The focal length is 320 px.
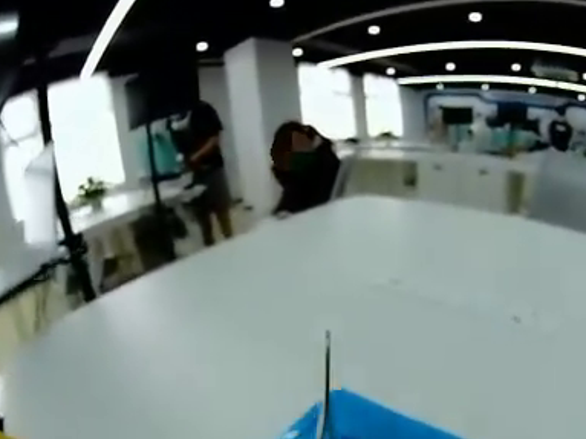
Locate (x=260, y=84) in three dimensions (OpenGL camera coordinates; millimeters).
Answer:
(-394, 1601, -3590)

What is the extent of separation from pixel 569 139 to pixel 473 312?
4396 millimetres

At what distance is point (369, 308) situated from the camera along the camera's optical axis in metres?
0.433

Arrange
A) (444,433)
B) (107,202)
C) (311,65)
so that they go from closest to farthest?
(444,433) < (107,202) < (311,65)

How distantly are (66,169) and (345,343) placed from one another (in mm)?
4158

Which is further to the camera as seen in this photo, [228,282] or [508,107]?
[508,107]

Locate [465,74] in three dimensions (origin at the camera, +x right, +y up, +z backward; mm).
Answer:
(2805, 2663, -4619)

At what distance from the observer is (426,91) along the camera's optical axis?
5.255 meters

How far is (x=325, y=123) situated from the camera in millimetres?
5091

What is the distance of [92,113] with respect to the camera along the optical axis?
133.96 inches

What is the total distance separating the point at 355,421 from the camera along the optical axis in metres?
0.212

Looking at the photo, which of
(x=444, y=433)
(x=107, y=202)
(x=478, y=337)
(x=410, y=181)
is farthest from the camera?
(x=410, y=181)

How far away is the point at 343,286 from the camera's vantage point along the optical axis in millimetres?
507

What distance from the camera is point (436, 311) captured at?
399 millimetres

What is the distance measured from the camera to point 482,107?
4.279 meters

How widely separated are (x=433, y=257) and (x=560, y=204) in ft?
3.388

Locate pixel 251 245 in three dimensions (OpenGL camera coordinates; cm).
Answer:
(-9.8, -6.0, -76.5)

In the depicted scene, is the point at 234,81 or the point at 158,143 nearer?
the point at 158,143

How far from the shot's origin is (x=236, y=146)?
13.595 ft

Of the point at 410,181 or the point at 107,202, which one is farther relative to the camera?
the point at 410,181

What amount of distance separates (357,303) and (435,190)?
87.82 inches

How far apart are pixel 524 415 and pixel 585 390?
0.093m

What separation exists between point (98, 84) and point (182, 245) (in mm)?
2832
